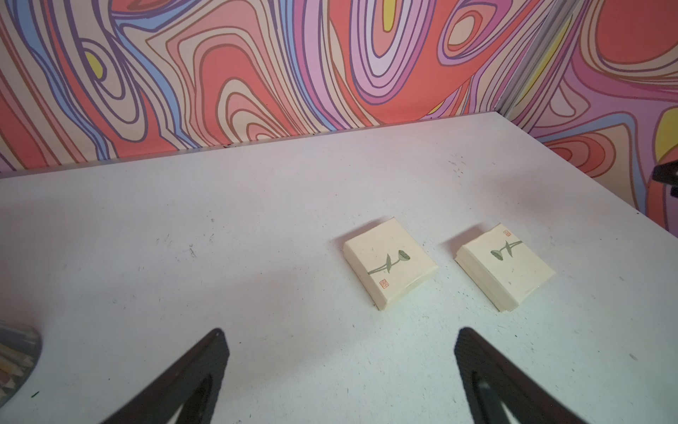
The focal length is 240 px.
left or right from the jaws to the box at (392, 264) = right
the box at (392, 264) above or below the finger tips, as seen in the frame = above
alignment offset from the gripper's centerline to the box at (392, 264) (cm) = right 6 and down 10
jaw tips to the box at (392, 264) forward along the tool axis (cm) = 17
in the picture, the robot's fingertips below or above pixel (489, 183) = below
